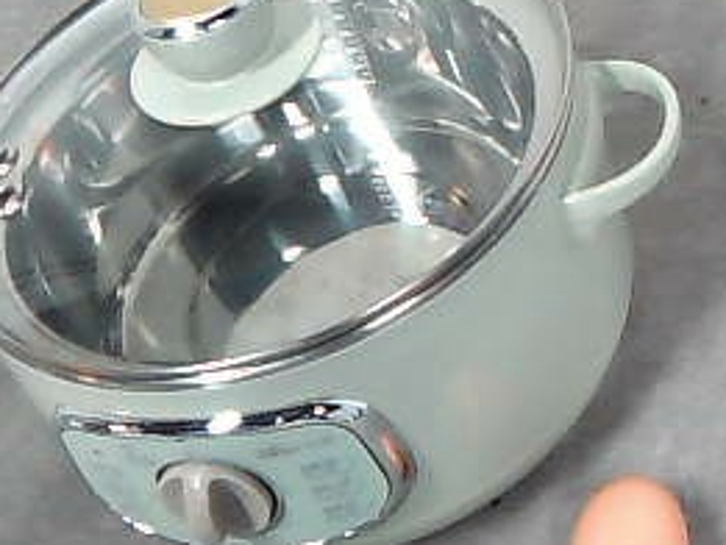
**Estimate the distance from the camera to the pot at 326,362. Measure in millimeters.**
The depth is 395 millimetres.

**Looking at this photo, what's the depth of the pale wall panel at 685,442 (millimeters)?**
This photo doesn't show any pale wall panel.

